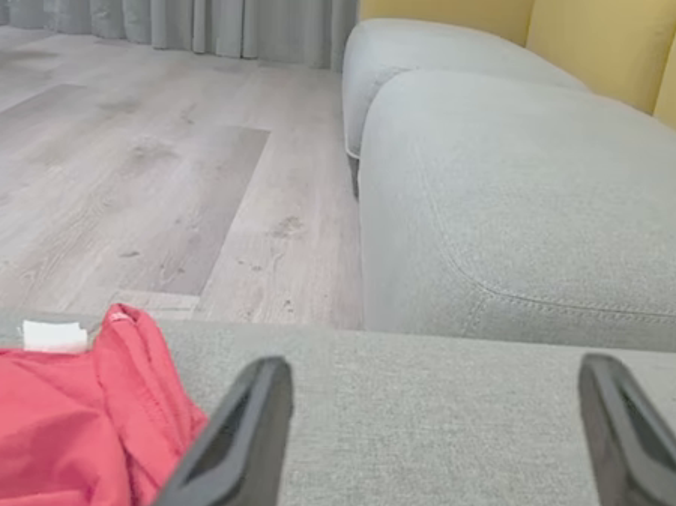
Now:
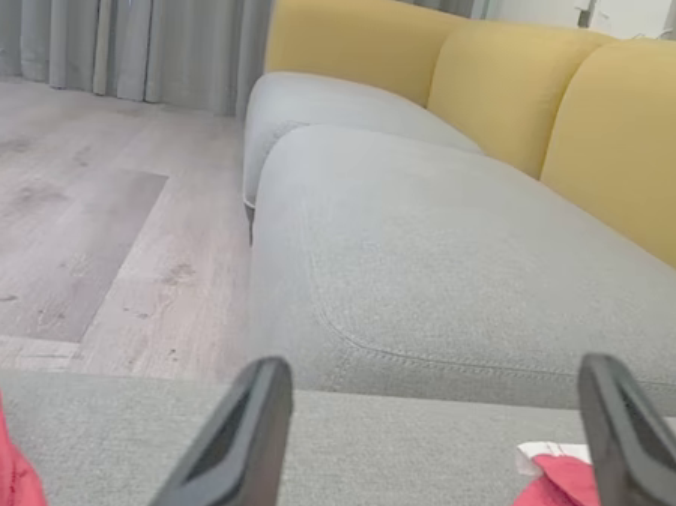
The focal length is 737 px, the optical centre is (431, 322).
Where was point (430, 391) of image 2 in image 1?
[569, 338]
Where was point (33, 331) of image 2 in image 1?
[156, 285]
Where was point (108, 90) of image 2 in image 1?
[207, 48]
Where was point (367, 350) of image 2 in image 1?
[502, 296]
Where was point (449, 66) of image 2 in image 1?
[550, 2]
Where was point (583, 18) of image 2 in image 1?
out of view
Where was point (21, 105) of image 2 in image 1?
[127, 67]
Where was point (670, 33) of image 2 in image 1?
out of view
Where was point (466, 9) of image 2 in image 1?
out of view
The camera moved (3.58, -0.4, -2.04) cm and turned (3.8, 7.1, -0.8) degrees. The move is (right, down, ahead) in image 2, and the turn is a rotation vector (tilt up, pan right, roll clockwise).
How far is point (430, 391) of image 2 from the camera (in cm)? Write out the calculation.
Same point in image 1: (569, 338)
Lens distortion: small
With the camera's turn undone = (569, 338) rotated by (-3.8, -7.1, 0.8) degrees = (476, 388)
Disparity in x = 476 - 430 = 46 px
Pixels from centre = 476 - 431 = 45 px
Depth = (focal length × move right - pixels from centre × move ahead) / disparity = (737 × 3.58 - 45 × (-2.04)) / 46 = (2638.46 - (-91.8)) / 46 = 2730.26 / 46 = 59.4 cm
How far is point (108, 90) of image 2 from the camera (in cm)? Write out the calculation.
Same point in image 1: (207, 48)
Lens distortion: small
With the camera's turn undone = (207, 48) rotated by (-3.8, -7.1, 0.8) degrees = (113, 87)
Disparity in x = 113 - 108 = 5 px, too small to triangulate
Depth ≈ 333.6 cm
